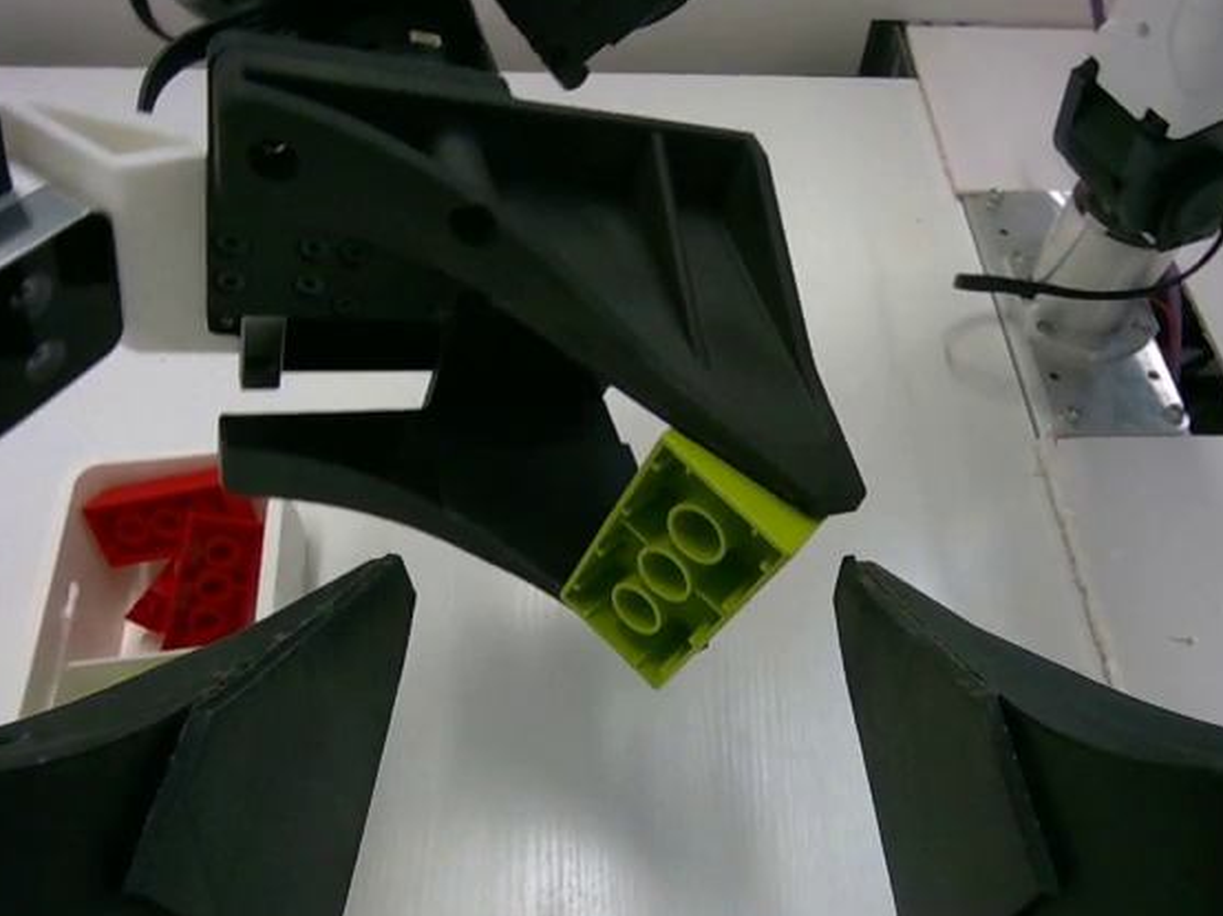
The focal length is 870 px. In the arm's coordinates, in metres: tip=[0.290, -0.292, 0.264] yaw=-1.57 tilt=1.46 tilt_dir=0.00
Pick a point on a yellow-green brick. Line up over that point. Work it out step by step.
Yellow-green brick: pixel (698, 537)
Going straight down, the gripper lands at: (659, 861)
Offset right in the picture ≈ 0.014 m
Offset up in the picture ≈ 0.015 m
Picture right, in the arm's axes = (cos(yaw), sin(yaw)) = (cos(-1.57), sin(-1.57)) = (0.001, -1.000)
Picture up, in the arm's axes = (-sin(yaw), cos(yaw)) = (1.000, 0.001)
Move = offset right · picture right + offset up · picture up = 0.014 · (0.001, -1.000) + 0.015 · (1.000, 0.001) = (0.015, -0.014) m
Goal = tip + move = (0.290, -0.292) + (0.015, -0.014) = (0.305, -0.306) m
Distance to move = √(0.015² + (-0.014)²) = 0.021 m
Lined up before moving (within 0.02 m)? 0.021 ≥ 0.02, so no
